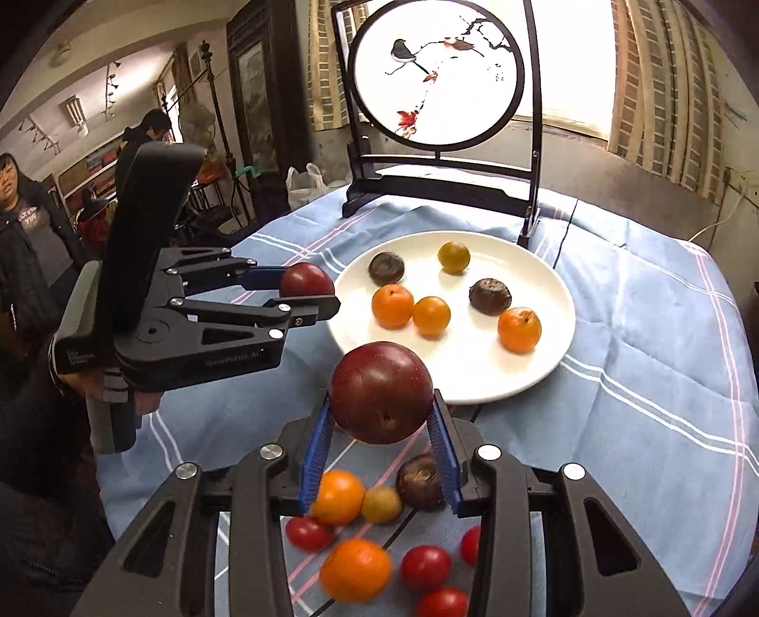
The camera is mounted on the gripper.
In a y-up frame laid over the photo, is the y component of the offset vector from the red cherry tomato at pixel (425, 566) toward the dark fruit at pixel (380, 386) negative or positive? positive
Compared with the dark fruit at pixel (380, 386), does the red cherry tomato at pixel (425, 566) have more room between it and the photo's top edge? yes
